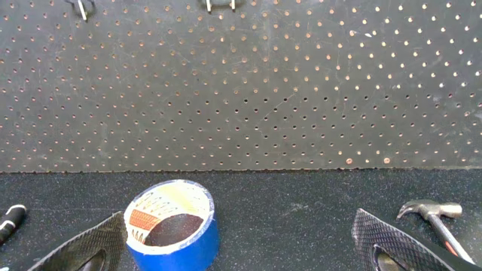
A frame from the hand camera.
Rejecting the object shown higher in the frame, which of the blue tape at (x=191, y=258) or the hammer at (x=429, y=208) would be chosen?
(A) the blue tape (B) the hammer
A
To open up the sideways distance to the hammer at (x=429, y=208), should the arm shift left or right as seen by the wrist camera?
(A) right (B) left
B
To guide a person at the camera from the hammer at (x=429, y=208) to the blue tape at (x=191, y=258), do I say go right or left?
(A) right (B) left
B
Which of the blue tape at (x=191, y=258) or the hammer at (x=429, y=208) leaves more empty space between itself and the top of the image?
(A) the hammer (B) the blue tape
B
